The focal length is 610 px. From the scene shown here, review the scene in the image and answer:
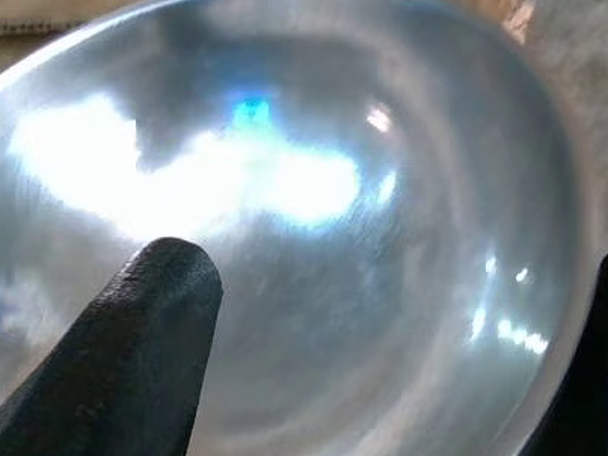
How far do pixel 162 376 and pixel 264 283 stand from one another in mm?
87

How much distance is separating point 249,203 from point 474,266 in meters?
0.066

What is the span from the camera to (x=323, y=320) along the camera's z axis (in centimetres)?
15.8

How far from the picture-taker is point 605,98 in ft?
0.682

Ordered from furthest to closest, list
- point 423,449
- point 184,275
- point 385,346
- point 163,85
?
point 163,85
point 385,346
point 423,449
point 184,275

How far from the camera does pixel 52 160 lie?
0.170 m

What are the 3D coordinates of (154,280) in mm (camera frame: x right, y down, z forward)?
(-20, 7, 86)

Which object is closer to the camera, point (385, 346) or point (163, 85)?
point (385, 346)

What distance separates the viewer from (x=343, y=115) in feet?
0.550

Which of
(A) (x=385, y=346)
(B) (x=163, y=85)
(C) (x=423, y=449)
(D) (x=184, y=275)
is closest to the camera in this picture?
(D) (x=184, y=275)

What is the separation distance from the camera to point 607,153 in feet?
0.641

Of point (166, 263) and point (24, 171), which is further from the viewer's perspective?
point (24, 171)

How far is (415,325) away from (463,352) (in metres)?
0.017

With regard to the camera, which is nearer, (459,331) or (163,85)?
(459,331)

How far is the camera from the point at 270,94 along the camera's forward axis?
0.173 metres

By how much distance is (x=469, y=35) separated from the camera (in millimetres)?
144

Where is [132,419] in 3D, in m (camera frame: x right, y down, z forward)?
(-0.018, 0.021, 0.069)

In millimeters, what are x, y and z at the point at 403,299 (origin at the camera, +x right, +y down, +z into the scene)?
(24, 17, 149)

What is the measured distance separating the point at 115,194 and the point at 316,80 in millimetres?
63

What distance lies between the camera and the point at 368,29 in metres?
0.161

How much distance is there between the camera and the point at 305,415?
145mm
